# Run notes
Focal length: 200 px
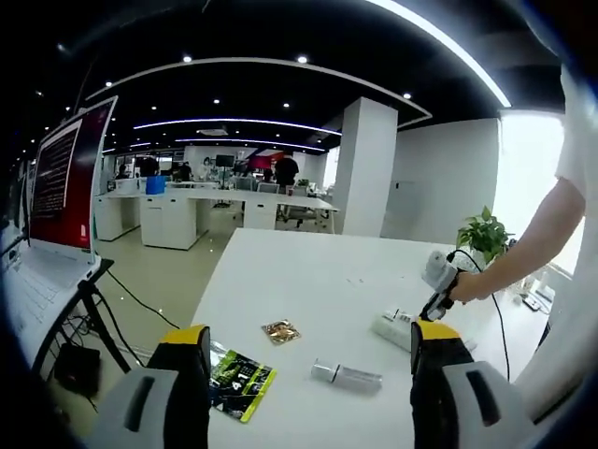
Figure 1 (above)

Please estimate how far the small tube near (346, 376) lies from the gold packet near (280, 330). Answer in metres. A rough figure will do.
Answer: 0.2 metres
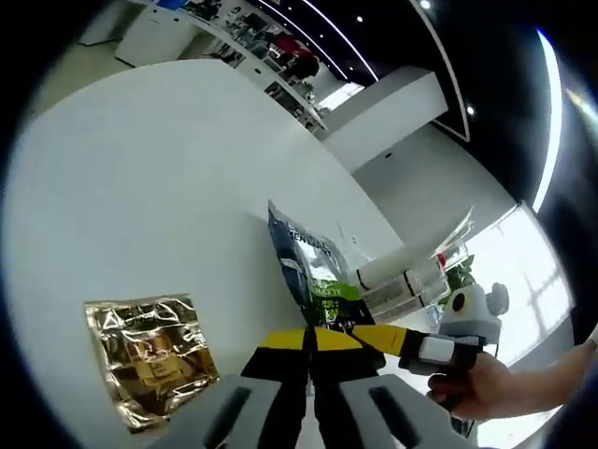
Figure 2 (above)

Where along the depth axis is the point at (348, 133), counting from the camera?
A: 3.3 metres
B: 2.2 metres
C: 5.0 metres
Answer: B
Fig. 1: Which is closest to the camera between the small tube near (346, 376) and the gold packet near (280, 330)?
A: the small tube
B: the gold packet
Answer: A
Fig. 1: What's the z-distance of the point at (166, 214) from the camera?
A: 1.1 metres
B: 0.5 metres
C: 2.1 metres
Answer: C
